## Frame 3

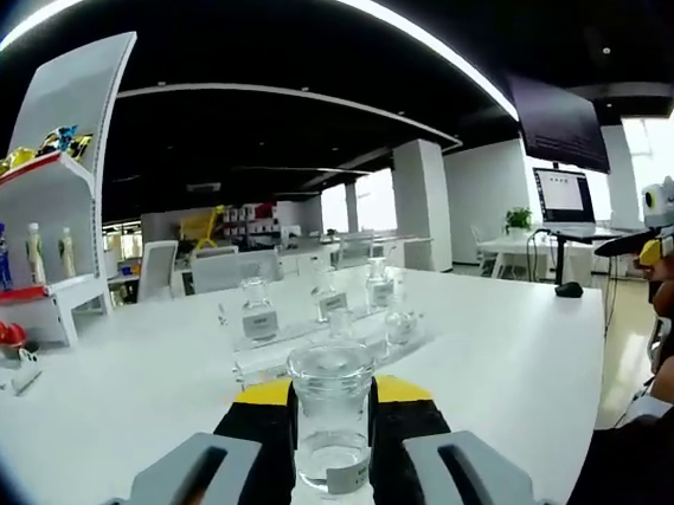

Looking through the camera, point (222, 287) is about 1.095 metres away.
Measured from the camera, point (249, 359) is 0.300 metres away.
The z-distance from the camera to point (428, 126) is 3.639 metres.
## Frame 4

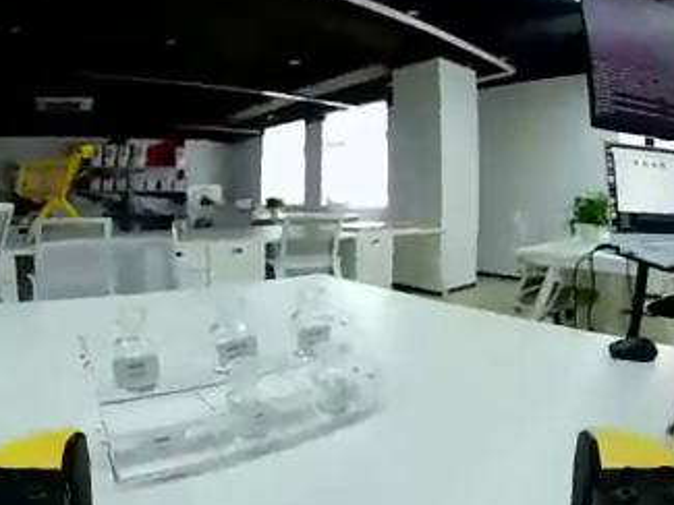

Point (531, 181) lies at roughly 4.908 metres from the camera.
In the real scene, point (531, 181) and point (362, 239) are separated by 2.805 metres, point to point.
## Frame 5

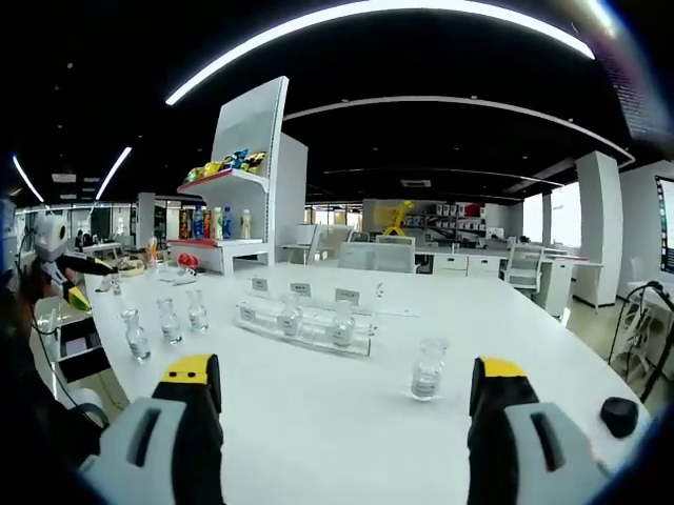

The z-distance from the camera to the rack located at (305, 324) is 0.430 metres.
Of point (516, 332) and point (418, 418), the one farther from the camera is point (516, 332).
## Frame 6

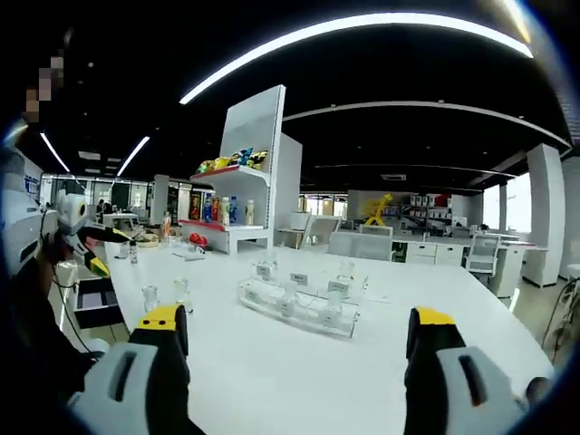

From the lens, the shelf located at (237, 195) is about 1.469 metres away.
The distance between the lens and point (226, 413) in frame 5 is 0.201 metres.
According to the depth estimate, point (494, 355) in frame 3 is 0.326 metres from the camera.
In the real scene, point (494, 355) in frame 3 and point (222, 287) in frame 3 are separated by 1.108 metres, point to point.
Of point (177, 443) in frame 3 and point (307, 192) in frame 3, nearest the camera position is point (177, 443) in frame 3.
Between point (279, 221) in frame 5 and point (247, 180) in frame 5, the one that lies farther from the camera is point (279, 221) in frame 5.
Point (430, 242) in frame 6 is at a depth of 2.014 metres.
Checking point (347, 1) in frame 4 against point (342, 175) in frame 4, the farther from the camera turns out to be point (342, 175) in frame 4.
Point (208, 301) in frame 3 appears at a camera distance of 0.864 metres.
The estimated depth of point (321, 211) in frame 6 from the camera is 5.901 metres.
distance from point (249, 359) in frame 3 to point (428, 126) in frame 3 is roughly 4.369 metres
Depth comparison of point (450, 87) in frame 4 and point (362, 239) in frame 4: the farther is point (450, 87) in frame 4.
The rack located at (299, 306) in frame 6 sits 0.432 metres from the camera.
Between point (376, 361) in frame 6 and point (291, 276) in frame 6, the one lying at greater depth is point (291, 276) in frame 6.
